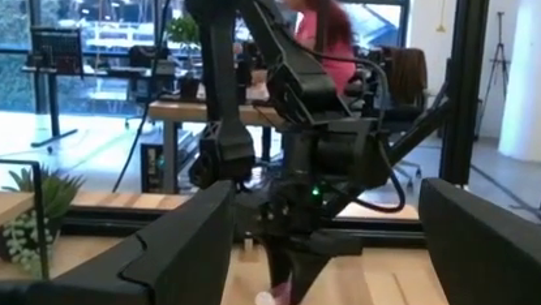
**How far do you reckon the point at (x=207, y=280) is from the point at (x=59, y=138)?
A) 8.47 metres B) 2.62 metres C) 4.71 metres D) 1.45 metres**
C)

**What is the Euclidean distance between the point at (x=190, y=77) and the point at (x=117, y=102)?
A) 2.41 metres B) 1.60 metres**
A)

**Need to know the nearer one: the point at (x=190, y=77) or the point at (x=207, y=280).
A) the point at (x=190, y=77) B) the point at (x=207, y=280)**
B)

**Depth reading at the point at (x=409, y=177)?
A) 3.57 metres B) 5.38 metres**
A)

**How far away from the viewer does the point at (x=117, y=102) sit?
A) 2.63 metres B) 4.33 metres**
B)

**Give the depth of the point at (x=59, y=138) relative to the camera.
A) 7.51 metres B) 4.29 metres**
B)

